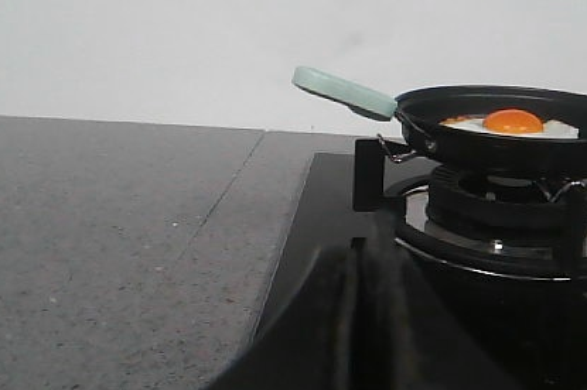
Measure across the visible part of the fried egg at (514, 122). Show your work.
Real span ≈ 8.5 cm
Opposite edges: (450, 118), (573, 126)
Span in the image = sqrt((573 - 450)^2 + (126 - 118)^2) = 123 px
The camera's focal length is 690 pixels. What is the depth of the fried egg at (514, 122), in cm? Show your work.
Depth = focal length * real span / span in the image = 690 * 8.5 / 123 = 47.7 cm
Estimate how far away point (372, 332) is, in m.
0.10
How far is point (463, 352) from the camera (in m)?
0.09
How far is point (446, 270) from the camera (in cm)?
40.1
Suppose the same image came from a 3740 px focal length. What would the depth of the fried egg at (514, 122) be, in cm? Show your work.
Depth = focal length * real span / span in the image = 3740 * 8.5 / 123 = 258.5 cm
